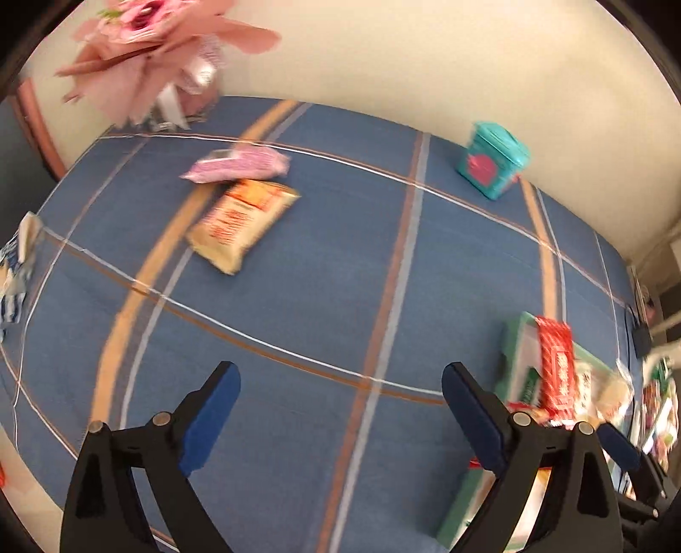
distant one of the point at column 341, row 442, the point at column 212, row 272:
The point at column 212, row 272.
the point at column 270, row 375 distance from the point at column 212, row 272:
10.5 centimeters.
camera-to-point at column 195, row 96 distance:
27.2 centimeters.
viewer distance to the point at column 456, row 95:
30.5 centimeters.
